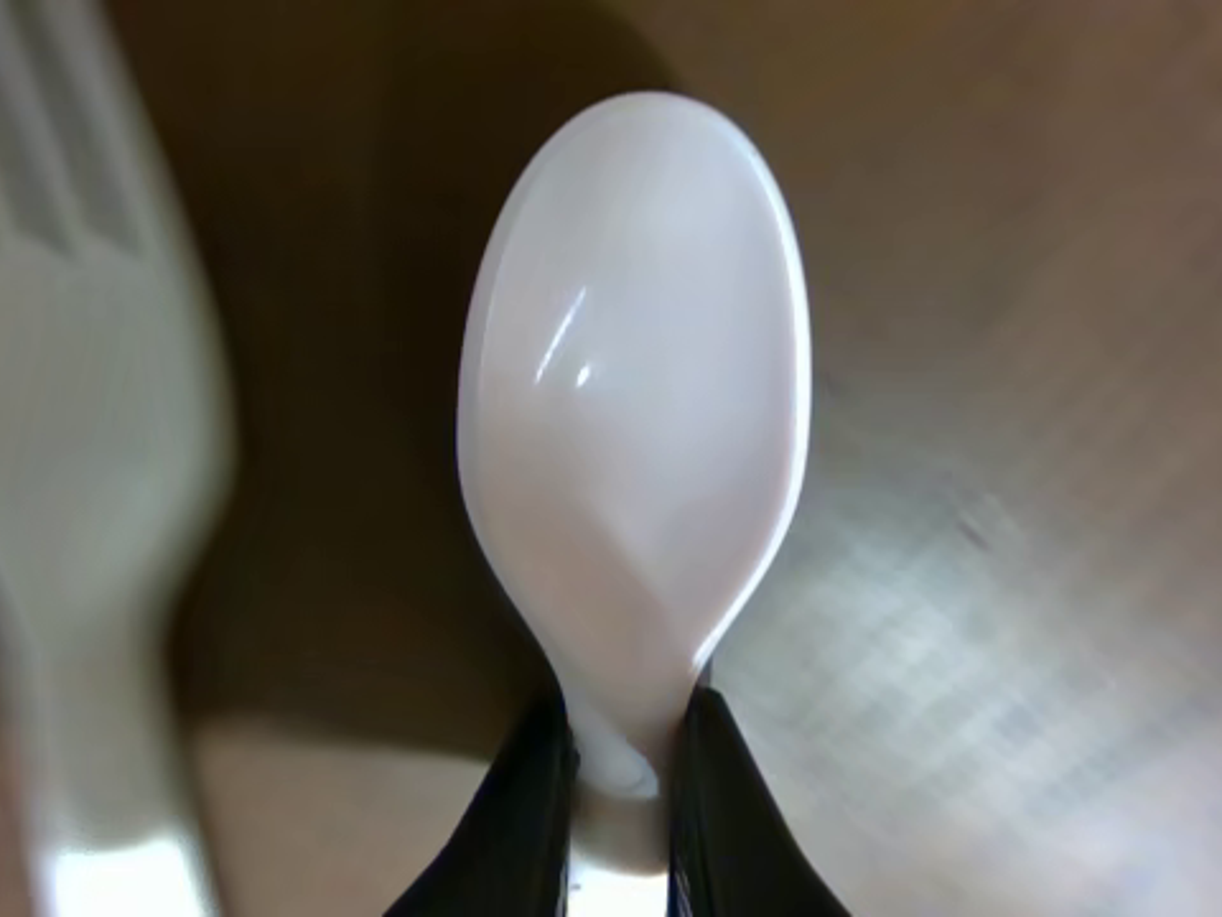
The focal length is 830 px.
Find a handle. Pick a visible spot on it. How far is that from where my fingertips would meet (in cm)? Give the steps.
Where the fingertips would meet: at (617, 758), depth ~ 9.5 cm
Handle: at (113, 841), depth ~ 9.8 cm
Ahead = object depth - fingertip depth = 9.8 - 9.5 = 0.3 cm
Right of the fingertips ~ -6.0 cm
Down from the fingertips ~ 1.2 cm
Distance = sqrt(ahead**2 + right**2 + down**2) = sqrt(0.3**2 + (-6.0)**2 + 1.2**2) = 6.1 cm
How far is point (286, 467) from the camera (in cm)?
8.4
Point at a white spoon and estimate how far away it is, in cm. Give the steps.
Location: (635, 347)
Opposite edges: (467, 505), (793, 505)
Apparent size = 793 - 467 = 326 px
Physical size ~ 3.3 cm
Depth = focal length * physical size / apparent size = 830 * 3.3 / 326 = 8.4 cm
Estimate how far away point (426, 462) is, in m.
0.085
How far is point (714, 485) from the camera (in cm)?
8.3
